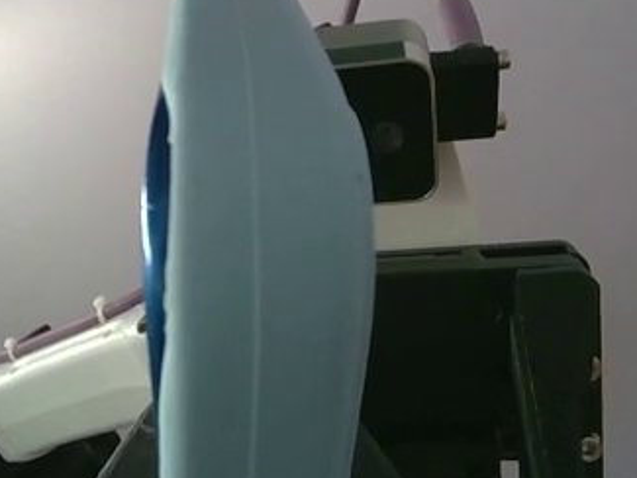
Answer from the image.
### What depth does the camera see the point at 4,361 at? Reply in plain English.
In camera coordinates, the point at 4,361 has a depth of 0.474 m.

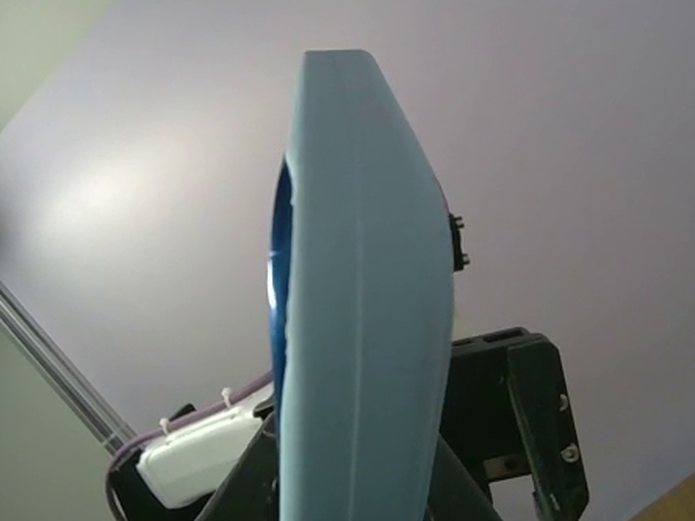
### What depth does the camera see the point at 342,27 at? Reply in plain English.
In camera coordinates, the point at 342,27 has a depth of 0.763 m.

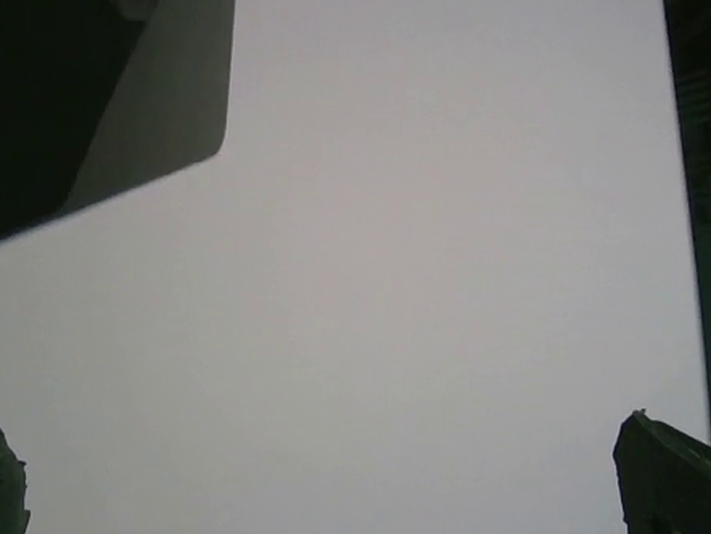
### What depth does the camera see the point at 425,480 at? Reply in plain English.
In camera coordinates, the point at 425,480 has a depth of 0.564 m.

